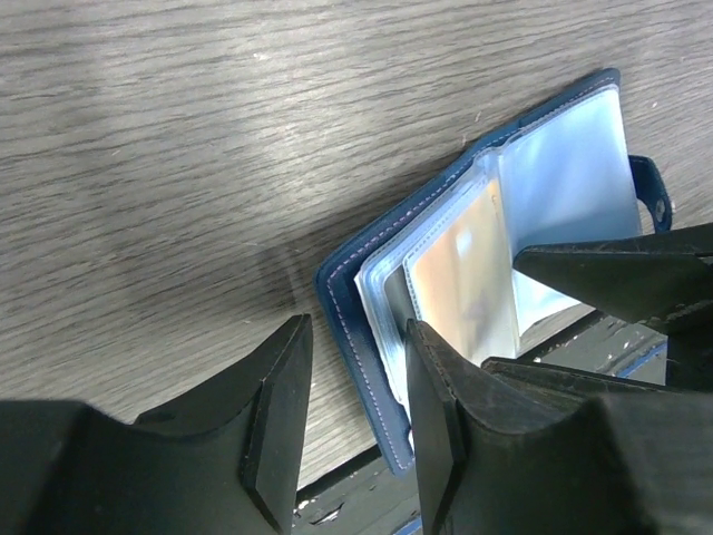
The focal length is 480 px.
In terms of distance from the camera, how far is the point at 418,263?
0.148 meters

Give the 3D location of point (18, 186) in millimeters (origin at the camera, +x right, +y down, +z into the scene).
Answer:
(-73, -18, 105)

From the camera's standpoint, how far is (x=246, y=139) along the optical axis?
5.01 inches

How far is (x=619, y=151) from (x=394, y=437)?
14.4cm

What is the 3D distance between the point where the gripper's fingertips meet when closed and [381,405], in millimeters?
36

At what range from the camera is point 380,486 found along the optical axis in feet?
0.709

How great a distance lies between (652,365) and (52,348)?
0.355 m

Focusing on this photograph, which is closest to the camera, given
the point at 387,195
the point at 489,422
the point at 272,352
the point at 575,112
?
the point at 489,422

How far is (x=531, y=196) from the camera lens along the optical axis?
0.611 ft

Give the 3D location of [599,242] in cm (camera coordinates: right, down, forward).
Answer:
(9.4, -1.0, 18.3)

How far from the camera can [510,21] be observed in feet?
0.522

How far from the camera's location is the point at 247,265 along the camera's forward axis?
0.141m

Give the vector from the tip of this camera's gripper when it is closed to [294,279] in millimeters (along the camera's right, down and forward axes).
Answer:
(-19, -15, 2)

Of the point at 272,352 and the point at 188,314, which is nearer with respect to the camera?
the point at 272,352

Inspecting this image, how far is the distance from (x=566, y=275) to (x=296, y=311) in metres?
0.112

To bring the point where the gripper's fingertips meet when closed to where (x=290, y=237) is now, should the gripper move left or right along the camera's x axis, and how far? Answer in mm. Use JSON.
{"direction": "left", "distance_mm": 19}

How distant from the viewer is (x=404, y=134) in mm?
153

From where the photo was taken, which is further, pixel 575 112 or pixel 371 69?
pixel 575 112

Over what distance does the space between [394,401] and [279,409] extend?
8.9 centimetres

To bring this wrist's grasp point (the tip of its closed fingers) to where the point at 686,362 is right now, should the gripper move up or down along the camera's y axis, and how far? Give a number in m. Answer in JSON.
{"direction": "down", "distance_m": 0.020}

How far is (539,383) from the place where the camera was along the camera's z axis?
6.30 inches

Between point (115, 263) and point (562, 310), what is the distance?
0.210m

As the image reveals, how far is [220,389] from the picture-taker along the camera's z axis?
0.088 meters

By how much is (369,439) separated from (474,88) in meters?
0.142

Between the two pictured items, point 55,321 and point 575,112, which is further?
point 575,112

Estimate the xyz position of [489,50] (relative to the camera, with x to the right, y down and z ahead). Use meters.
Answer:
(0.044, -0.072, 0.159)

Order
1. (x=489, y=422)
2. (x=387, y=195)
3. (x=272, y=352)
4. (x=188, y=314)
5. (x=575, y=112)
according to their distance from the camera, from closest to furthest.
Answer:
1. (x=489, y=422)
2. (x=272, y=352)
3. (x=188, y=314)
4. (x=387, y=195)
5. (x=575, y=112)
